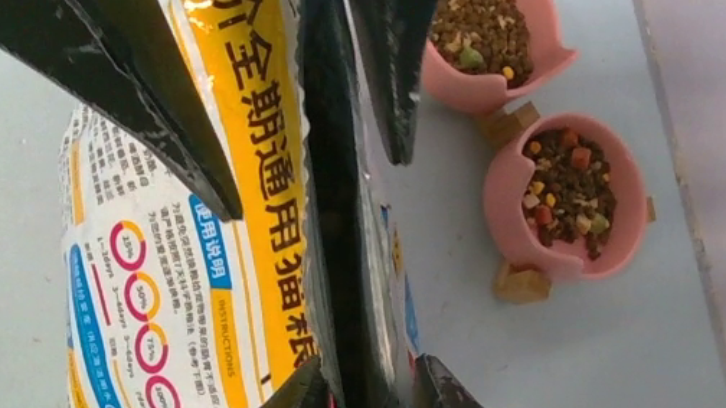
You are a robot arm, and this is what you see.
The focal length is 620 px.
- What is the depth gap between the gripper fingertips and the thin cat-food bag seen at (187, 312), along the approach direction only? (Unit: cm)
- About 5.0 cm
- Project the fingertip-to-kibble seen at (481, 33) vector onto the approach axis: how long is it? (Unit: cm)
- About 36.1 cm
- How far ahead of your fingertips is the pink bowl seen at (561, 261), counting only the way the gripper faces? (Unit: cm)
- About 21.1 cm
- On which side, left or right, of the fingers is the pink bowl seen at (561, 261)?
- Right
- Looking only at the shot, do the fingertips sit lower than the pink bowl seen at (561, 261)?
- Yes
